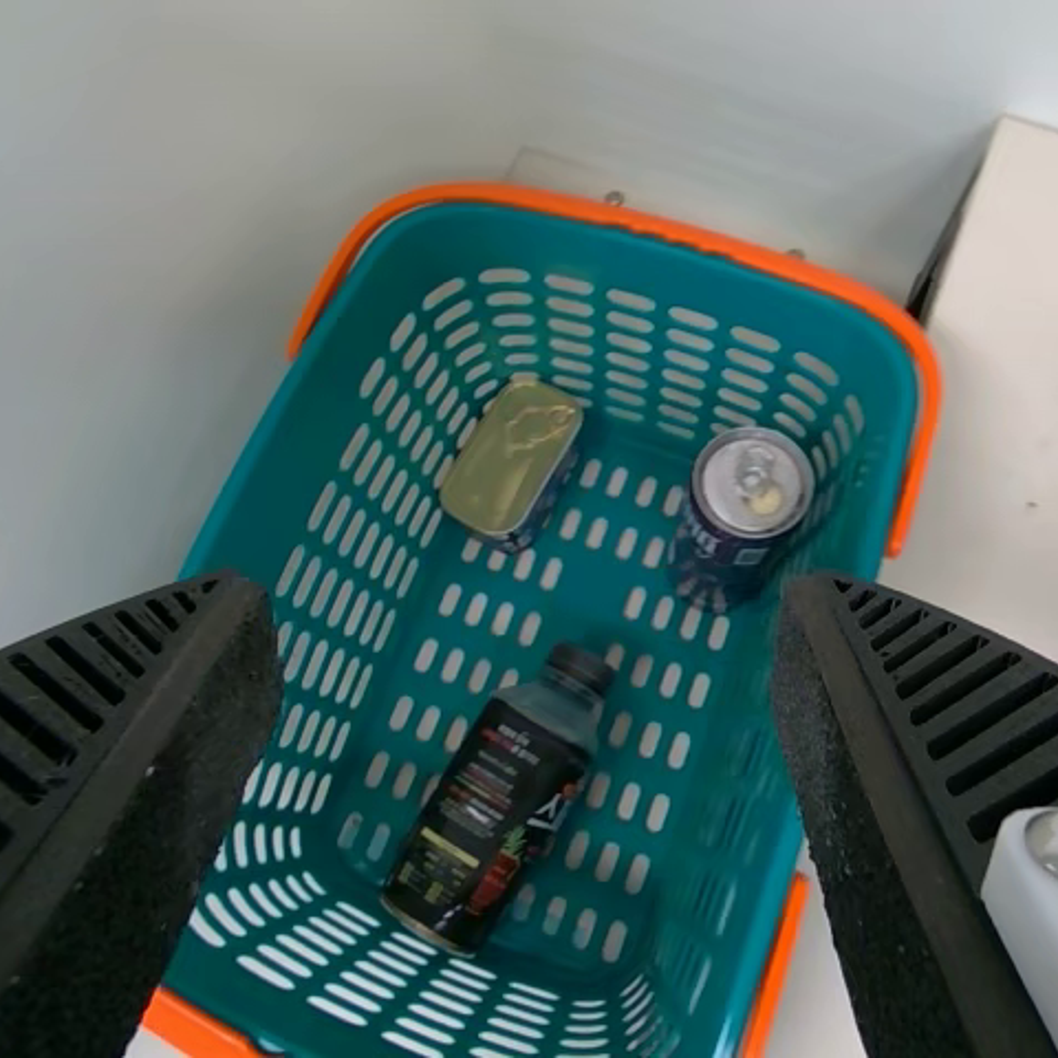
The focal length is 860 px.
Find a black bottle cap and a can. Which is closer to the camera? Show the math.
Black bottle cap: at (567, 660), depth ≈ 46.8 cm
Can: at (752, 479), depth ≈ 39.5 cm
Depths: 39.5 < 46.8
Answer: can
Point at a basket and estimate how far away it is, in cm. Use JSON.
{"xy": [684, 331], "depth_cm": 45.4}
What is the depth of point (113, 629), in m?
0.101
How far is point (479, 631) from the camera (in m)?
0.531
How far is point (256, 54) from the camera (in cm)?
40.6
